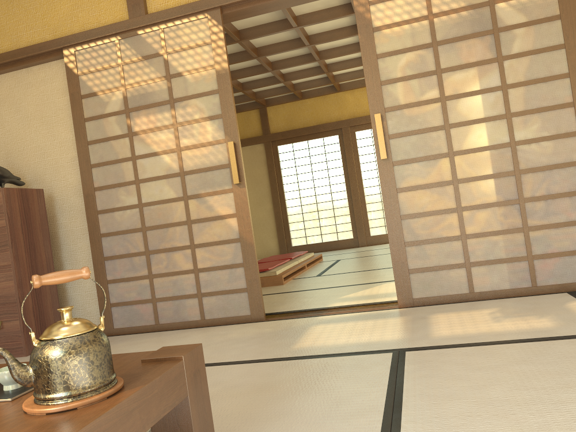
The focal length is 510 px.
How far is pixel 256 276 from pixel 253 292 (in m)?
0.12

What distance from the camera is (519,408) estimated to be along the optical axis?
1574mm

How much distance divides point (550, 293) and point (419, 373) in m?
1.57

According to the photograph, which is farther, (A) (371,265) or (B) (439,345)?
(A) (371,265)

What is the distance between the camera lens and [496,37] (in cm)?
321

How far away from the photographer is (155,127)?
3.80m

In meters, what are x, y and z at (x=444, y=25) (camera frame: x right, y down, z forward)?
(1.01, -1.23, 3.29)

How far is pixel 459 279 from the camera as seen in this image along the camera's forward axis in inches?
130

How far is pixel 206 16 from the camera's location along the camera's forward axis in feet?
12.0

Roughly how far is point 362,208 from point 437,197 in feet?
20.0

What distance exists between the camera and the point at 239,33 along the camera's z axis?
614 centimetres

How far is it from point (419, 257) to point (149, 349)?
1.83 metres

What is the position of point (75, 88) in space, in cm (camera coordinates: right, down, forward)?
(-164, -99, 395)

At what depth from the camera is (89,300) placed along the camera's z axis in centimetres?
409

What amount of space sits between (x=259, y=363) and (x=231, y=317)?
120 cm

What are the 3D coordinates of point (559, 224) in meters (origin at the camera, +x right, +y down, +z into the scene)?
(1.67, 0.05, 3.15)

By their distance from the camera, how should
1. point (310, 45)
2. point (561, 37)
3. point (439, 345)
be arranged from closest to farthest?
point (439, 345)
point (561, 37)
point (310, 45)

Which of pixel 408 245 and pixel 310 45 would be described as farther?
pixel 310 45

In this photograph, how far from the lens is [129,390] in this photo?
1.18 metres

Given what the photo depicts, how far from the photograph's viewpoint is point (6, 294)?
11.7ft

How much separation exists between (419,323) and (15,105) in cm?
362

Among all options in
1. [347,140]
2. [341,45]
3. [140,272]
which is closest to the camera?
[140,272]
